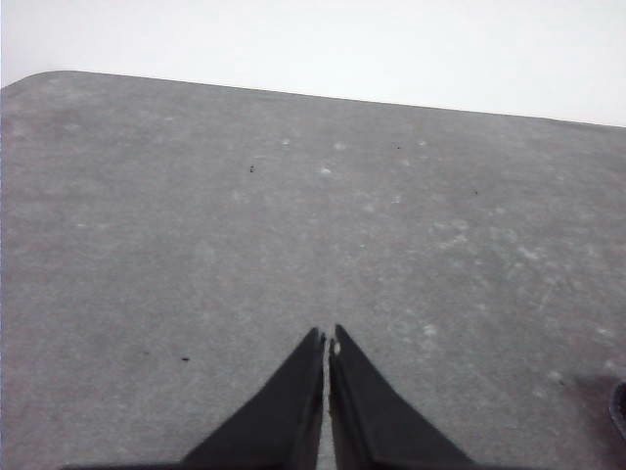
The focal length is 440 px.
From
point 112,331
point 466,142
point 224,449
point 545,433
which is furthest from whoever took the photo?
point 466,142

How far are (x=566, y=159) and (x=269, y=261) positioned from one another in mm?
453

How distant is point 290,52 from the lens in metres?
0.665

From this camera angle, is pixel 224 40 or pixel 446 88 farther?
pixel 446 88

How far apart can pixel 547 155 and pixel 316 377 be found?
0.591 m

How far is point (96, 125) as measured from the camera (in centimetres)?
51.4

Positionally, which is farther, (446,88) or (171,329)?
(446,88)

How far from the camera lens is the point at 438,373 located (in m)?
0.264

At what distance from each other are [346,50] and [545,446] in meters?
0.584

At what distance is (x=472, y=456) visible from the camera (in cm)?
22.2

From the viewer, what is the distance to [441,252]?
0.373 meters

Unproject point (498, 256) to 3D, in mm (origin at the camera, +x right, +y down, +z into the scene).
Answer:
(146, 18, 377)

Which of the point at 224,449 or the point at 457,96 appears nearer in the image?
the point at 224,449

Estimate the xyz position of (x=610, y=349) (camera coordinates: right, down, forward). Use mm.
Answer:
(189, 76, 296)

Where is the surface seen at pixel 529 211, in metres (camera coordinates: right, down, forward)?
(0.207, -0.024, 0.453)

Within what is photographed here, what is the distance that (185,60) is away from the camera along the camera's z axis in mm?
669

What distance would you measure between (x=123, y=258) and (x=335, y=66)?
0.476m

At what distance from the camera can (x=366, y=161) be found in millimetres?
516

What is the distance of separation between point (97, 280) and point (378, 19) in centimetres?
53.3

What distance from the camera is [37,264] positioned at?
0.305m

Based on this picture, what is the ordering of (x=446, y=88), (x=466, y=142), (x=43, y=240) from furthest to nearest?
(x=446, y=88) → (x=466, y=142) → (x=43, y=240)

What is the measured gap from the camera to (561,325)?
31.1 centimetres

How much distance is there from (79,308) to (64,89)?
1.498 ft
